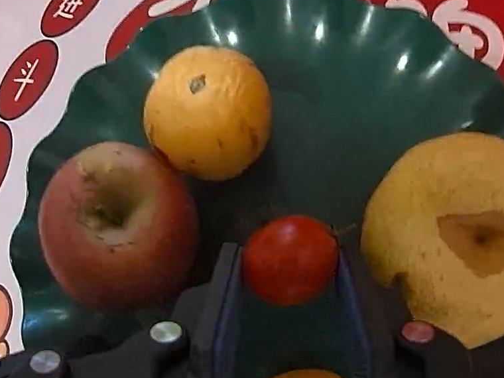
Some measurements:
### If I drag the apple straight toward the small orange fruit @ (208, 107), which way does it move in the image, left or right?
Right.

### To reach the red tomato @ (289, 260) starting at the apple, which would be the wrong way to move in the image, left or right?
Left.

### After trading the spots of the red tomato @ (289, 260) and the small orange fruit @ (208, 107), which way would the small orange fruit @ (208, 107) have moved in the picture, right or left?
Right.

### False or true: the red tomato @ (289, 260) is not smaller than the apple in real life?
False.

